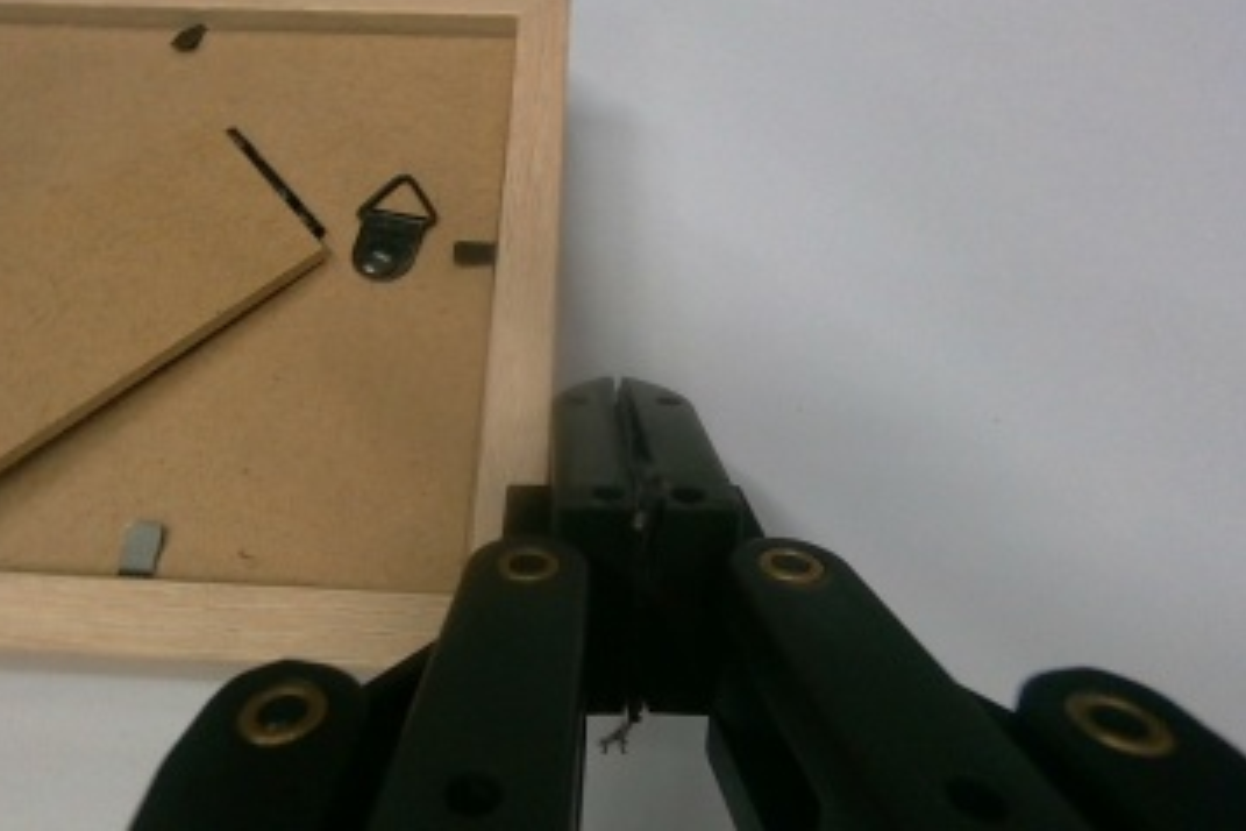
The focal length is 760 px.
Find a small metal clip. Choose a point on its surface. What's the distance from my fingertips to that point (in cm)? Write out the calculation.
Where the fingertips would meet: pixel (599, 455), depth ≈ 11.2 cm
Small metal clip: pixel (389, 242), depth ≈ 11.6 cm
Forward = object depth − fingertip depth = 11.6 − 11.2 = 0.4 cm
Right of the fingertips ≈ -3.2 cm
Down from the fingertips ≈ -3.2 cm
Total distance = √(forward² + right² + down²) = √(0.4² + (-3.2)² + (-3.2)²) = 4.5 cm
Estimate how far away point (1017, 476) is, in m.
0.13
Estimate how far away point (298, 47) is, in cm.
13.5
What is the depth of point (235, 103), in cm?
12.9
